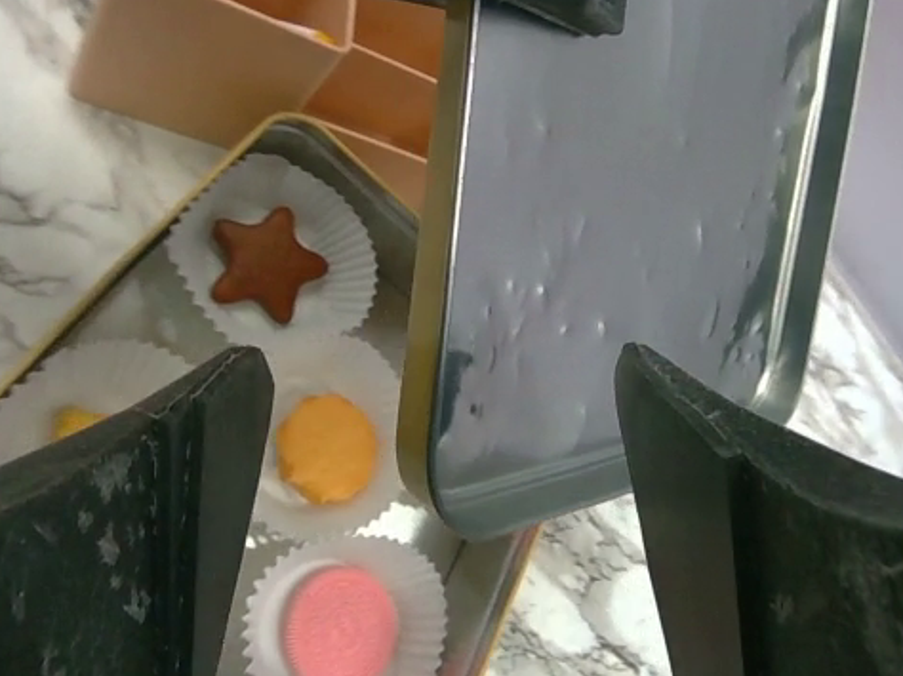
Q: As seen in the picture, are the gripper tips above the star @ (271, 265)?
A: No
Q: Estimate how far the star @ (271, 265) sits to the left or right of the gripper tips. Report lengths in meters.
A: Left by 0.073 meters
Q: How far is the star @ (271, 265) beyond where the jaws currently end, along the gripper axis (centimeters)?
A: About 11.8 centimeters
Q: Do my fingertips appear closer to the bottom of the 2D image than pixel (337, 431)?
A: No
